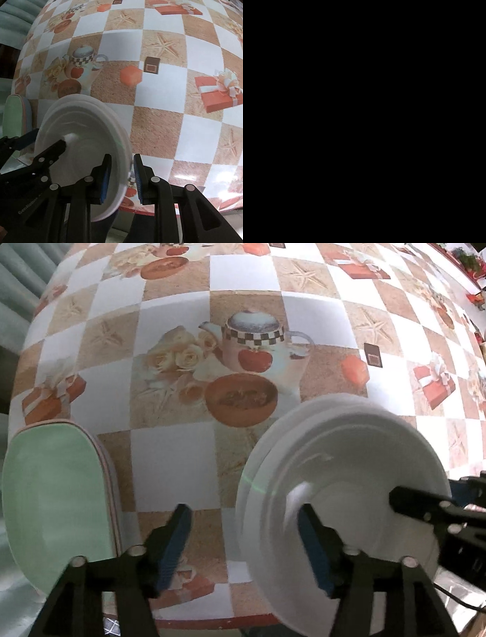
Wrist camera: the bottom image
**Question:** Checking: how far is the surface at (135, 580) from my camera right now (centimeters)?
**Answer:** 5.5 centimeters

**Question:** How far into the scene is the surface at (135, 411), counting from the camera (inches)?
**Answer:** 5.8 inches

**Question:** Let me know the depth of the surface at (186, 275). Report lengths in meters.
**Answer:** 0.160 meters

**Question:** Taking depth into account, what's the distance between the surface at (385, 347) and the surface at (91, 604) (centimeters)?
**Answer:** 27.5 centimeters

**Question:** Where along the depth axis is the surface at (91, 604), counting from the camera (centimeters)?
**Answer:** 4.4 centimeters

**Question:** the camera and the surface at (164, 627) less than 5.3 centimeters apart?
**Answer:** no

